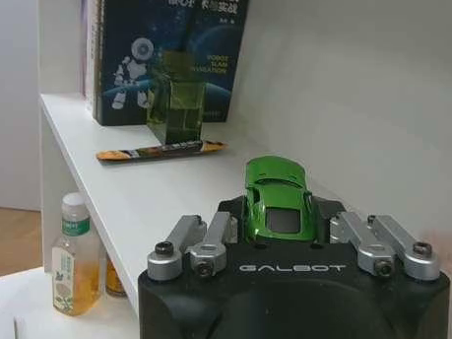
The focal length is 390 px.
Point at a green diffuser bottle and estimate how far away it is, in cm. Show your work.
Pixel: (176, 94)
Opposite edges: (172, 143), (181, 51)
Size in pixels = √((181 − 172)² + (143 − 51)²) = 92 px
Actual size ≈ 11.3 cm
Depth = focal length × actual size / size in pixels = 390 × 11.3 / 92 = 47.9 cm
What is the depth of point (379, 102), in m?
0.369
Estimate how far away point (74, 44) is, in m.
0.606
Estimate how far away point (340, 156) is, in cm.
41.5
